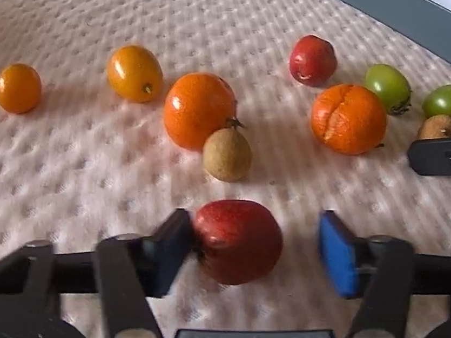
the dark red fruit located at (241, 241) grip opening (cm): 3
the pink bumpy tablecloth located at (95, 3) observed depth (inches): 14
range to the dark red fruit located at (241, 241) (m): 0.14
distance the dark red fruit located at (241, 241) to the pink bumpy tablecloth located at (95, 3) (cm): 31
